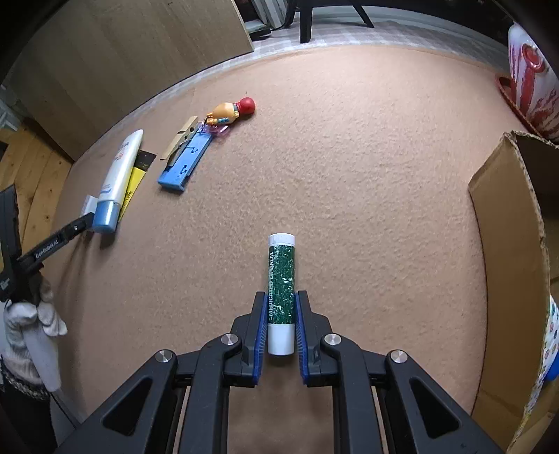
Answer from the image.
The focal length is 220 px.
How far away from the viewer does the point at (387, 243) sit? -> about 123 millimeters
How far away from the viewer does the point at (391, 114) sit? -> about 144 millimeters
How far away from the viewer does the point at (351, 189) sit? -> about 138 millimeters
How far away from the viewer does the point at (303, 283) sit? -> about 131 millimeters
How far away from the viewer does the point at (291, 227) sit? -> about 142 millimeters
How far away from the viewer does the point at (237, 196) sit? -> about 161 millimeters
